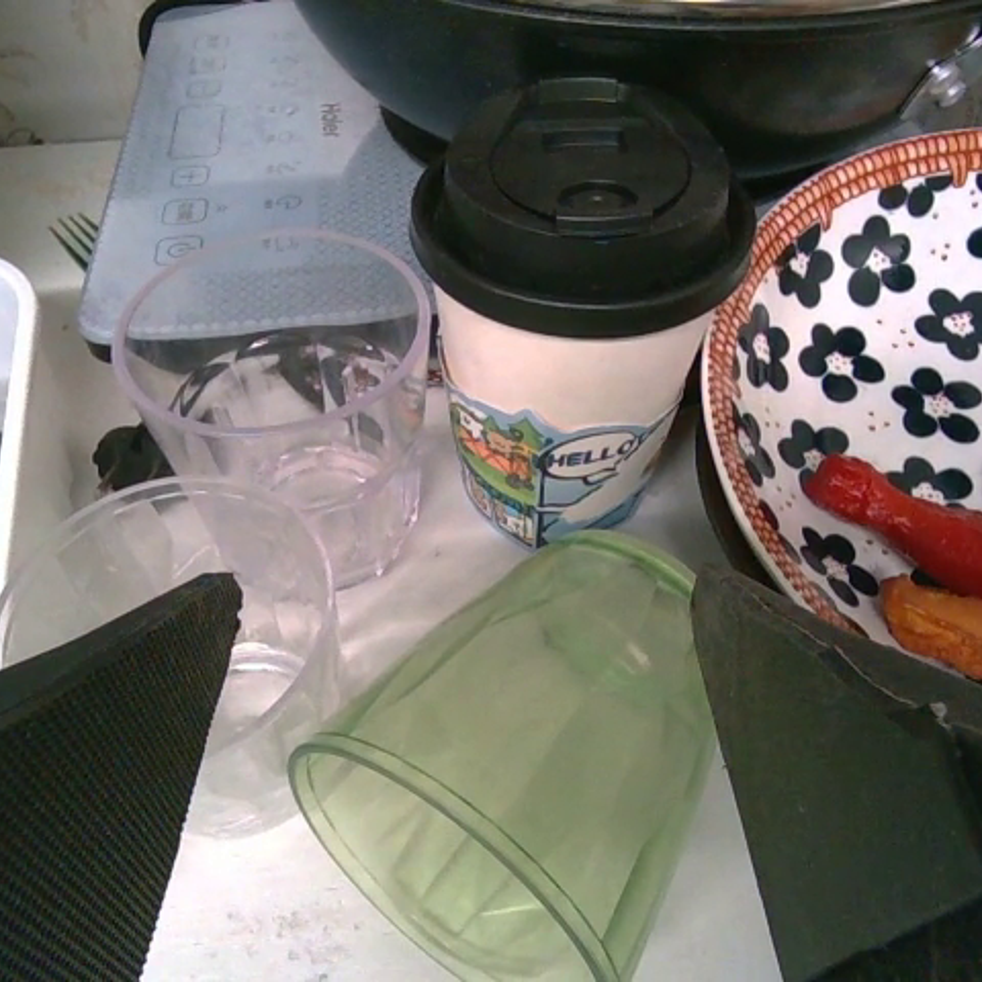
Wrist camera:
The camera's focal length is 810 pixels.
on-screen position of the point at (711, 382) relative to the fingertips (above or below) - above
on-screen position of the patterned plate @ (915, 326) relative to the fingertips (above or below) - above
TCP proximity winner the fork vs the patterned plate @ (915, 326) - the patterned plate
